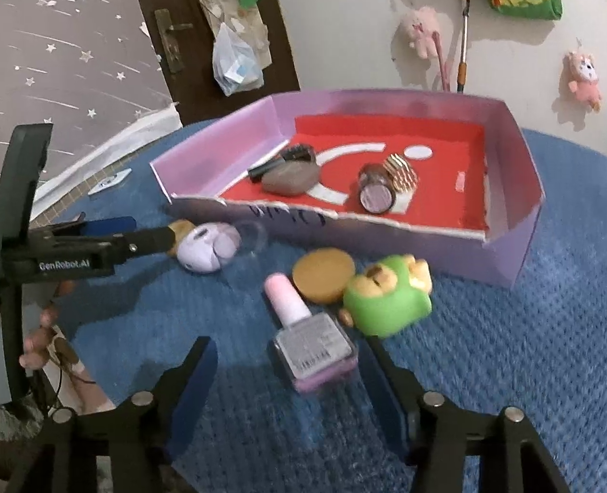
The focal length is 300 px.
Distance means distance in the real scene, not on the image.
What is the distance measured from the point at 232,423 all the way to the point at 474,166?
304 mm

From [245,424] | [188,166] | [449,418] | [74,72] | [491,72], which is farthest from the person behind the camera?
[491,72]

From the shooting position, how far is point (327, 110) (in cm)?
36.7

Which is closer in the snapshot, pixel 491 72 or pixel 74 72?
pixel 74 72

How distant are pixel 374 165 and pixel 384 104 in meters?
0.130

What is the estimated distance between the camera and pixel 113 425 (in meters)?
0.055

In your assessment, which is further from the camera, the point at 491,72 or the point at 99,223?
the point at 491,72

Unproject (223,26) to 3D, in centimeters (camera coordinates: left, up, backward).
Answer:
(29.3, 86.9, -88.0)

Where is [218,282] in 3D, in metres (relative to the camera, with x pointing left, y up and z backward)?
(0.063, -0.026, -0.211)

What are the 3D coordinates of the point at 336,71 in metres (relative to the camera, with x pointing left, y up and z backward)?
(-0.179, 0.902, -1.316)

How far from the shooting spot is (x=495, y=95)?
3.184 ft

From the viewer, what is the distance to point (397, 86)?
3.997 ft

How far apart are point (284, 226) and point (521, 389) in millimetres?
186

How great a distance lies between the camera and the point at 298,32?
123.9 cm

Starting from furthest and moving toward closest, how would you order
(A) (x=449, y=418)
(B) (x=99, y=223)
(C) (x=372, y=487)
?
(B) (x=99, y=223)
(C) (x=372, y=487)
(A) (x=449, y=418)

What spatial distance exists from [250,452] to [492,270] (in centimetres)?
16.6

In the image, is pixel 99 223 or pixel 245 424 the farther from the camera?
pixel 99 223

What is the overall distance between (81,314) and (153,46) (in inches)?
33.92

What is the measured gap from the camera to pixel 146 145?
75.9 centimetres

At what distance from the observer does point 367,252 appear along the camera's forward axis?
19.6 cm

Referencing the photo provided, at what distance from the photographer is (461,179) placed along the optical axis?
248 millimetres

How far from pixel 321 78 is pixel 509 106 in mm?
950

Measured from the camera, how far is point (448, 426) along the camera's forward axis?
0.060 meters
